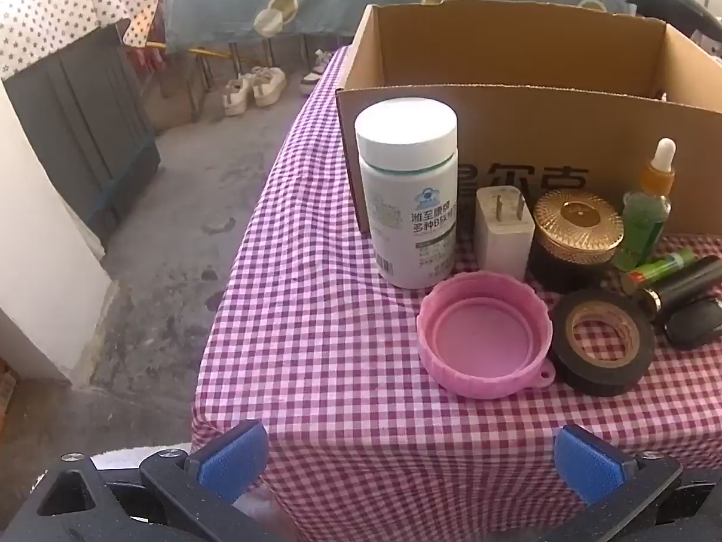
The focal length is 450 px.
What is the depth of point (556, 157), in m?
0.24
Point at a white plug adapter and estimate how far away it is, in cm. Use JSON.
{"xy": [503, 230], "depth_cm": 23.2}
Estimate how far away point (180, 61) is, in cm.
136.4
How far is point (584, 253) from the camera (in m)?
0.23
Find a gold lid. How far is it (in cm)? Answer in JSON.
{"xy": [578, 233], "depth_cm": 23.4}
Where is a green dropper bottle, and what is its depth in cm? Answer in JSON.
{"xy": [646, 215], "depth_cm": 23.3}
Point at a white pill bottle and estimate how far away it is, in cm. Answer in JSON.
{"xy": [406, 191], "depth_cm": 20.8}
